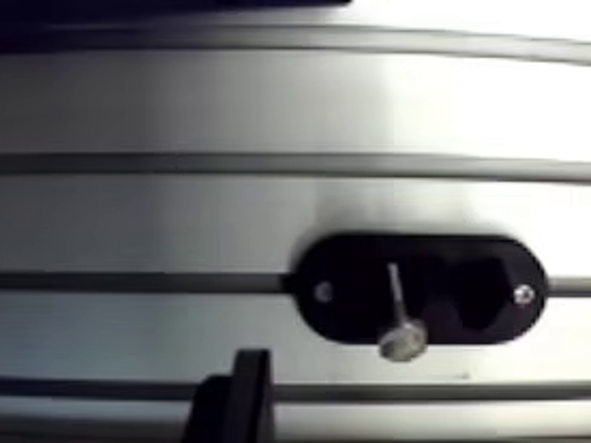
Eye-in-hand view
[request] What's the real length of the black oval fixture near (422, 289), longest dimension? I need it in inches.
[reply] About 4.2 inches
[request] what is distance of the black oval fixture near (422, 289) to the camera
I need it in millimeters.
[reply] About 322 millimeters
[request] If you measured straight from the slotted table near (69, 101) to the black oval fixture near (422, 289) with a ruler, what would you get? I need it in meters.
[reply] About 0.158 meters
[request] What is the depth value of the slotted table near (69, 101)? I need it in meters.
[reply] About 0.308 meters
